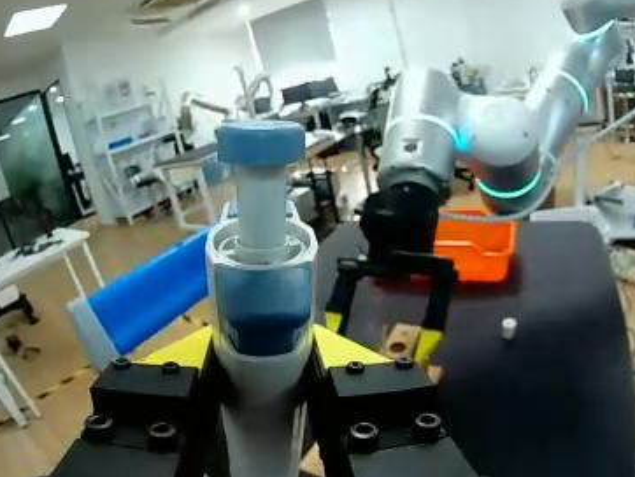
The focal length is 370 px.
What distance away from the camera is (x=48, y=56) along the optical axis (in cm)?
374.8

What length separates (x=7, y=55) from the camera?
9.643 feet

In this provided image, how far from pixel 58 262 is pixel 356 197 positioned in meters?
3.363

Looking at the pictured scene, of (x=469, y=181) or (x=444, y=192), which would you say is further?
(x=469, y=181)

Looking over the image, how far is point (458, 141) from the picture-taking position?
1.434 ft

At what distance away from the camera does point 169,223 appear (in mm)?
4034

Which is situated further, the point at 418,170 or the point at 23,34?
the point at 23,34

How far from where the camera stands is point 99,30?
3.662 metres

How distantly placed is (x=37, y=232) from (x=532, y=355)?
6.194m

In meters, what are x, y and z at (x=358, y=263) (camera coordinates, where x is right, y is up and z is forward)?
(0.045, -0.028, 0.408)

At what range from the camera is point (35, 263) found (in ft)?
4.492

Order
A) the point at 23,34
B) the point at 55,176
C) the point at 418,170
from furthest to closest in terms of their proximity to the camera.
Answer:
the point at 55,176
the point at 23,34
the point at 418,170

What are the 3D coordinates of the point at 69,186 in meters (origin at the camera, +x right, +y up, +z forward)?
(-4.011, 0.750, 5.053)

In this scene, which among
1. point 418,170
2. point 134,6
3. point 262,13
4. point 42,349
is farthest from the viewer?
point 262,13

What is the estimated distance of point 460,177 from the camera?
10.531ft

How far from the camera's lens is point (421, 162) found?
0.403 meters

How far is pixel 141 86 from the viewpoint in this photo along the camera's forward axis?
4.486 meters

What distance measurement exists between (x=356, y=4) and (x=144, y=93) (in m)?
3.466

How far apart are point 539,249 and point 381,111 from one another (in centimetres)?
366.6

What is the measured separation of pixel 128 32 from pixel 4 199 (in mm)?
3181

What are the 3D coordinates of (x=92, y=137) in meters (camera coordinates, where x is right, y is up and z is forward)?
(-2.945, 1.278, 4.118)

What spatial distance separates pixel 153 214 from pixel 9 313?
94.42 inches

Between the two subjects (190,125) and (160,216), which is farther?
(160,216)
